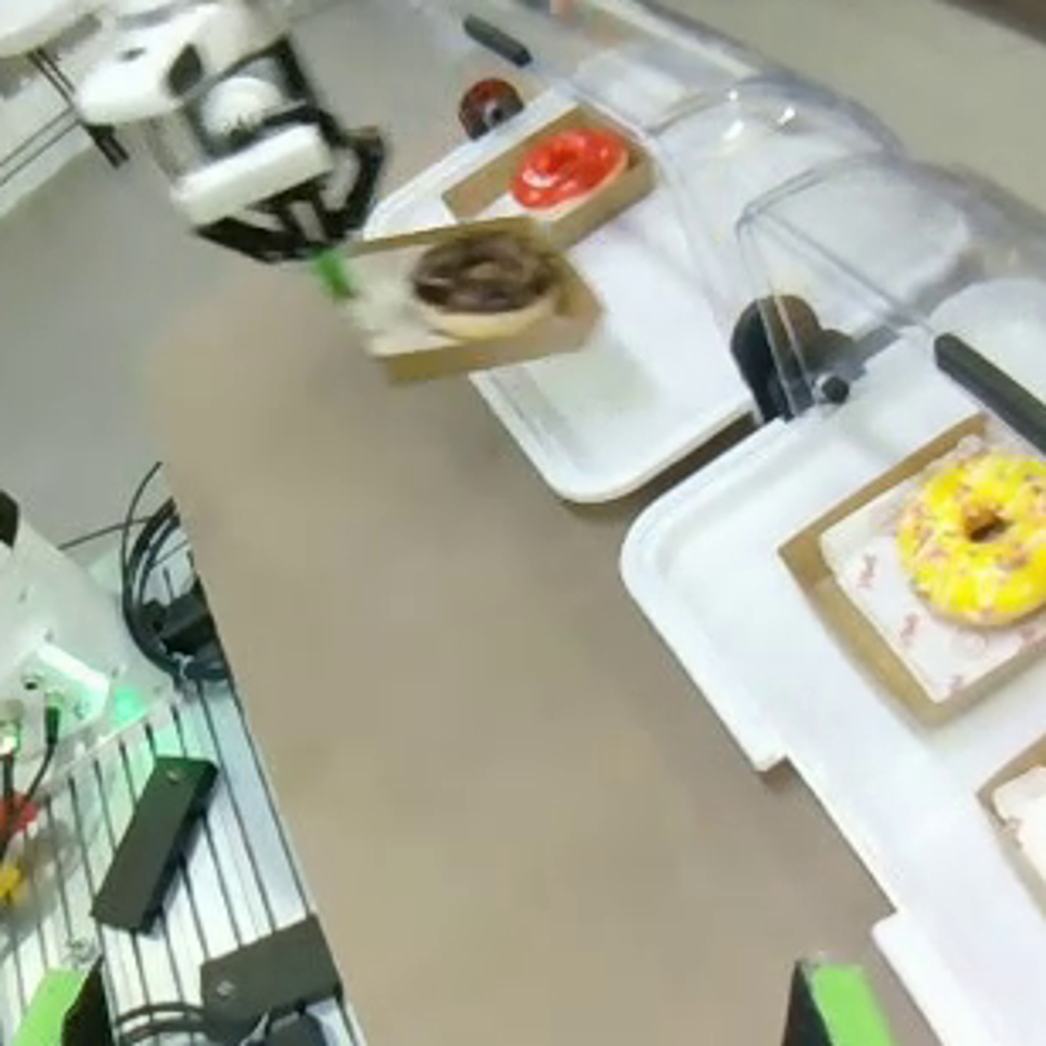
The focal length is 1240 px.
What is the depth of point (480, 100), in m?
0.966
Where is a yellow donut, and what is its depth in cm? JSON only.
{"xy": [993, 538], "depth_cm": 54.9}
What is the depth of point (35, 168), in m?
3.805
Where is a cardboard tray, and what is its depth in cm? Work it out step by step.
Location: (405, 344)
Edges: (353, 318), (584, 279)
Size in the image = sqrt((584 - 353)^2 + (318 - 279)^2) = 234 px
Actual size ≈ 14.2 cm
Distance from the camera = focal length * actual size / size in the image = 1240 * 14.2 / 234 = 75.2 cm
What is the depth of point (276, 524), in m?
0.887
